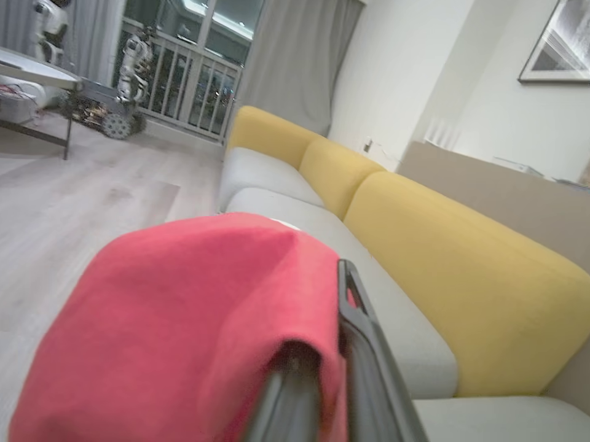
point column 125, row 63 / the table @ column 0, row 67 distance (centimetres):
143
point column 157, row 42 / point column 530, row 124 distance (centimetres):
330
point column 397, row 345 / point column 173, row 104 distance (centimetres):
374
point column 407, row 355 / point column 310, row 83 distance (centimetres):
328
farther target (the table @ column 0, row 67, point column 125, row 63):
point column 125, row 63
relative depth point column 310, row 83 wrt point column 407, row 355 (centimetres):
272
